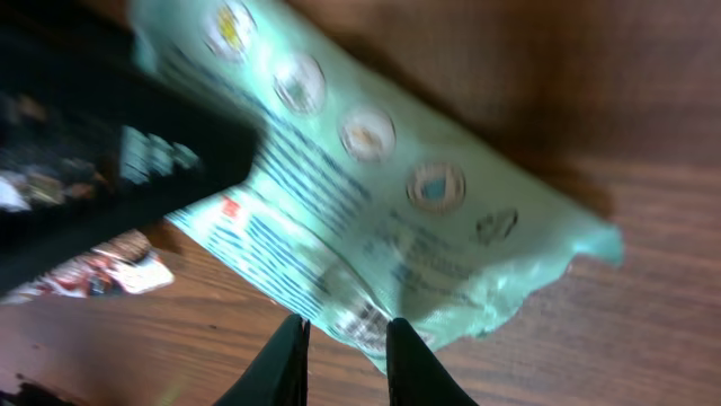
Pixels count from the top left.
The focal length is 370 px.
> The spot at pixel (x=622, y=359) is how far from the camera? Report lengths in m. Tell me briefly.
Depth: 0.107 m.
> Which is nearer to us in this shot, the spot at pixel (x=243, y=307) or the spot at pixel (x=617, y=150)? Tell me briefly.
Should be the spot at pixel (x=617, y=150).
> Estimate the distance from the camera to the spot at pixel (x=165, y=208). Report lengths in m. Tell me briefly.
Roughly 0.084 m.
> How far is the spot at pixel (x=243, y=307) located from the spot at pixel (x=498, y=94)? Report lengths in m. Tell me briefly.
~0.136 m
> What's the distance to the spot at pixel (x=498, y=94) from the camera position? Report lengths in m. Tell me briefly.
0.088 m or so.
